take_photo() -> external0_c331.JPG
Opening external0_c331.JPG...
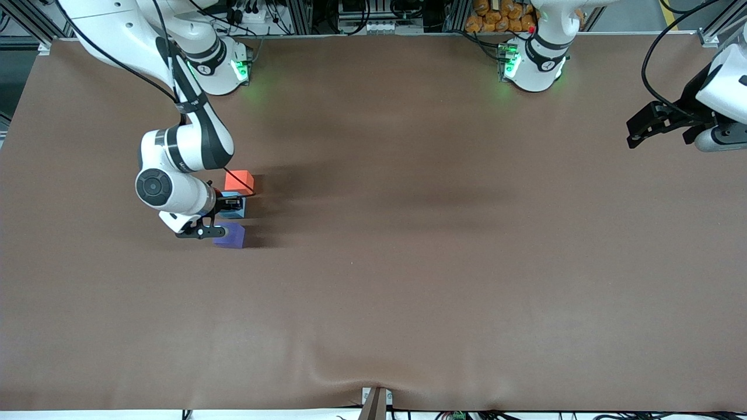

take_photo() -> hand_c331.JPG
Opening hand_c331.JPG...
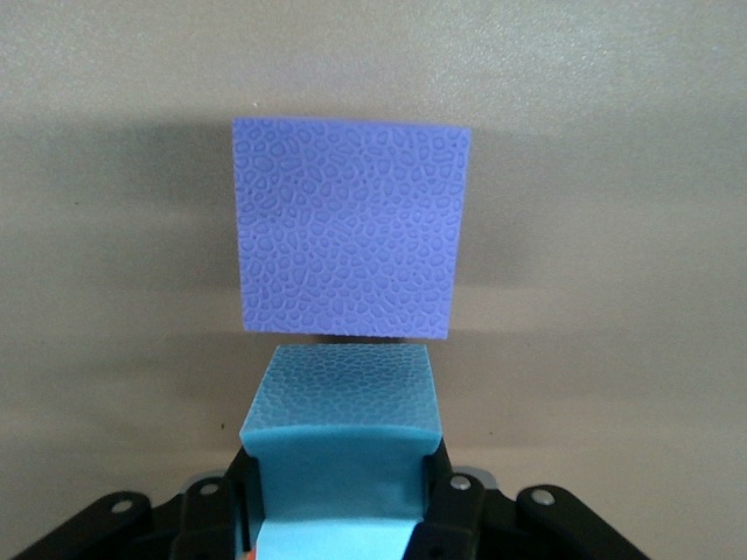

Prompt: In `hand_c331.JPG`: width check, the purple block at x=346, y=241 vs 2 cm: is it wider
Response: yes

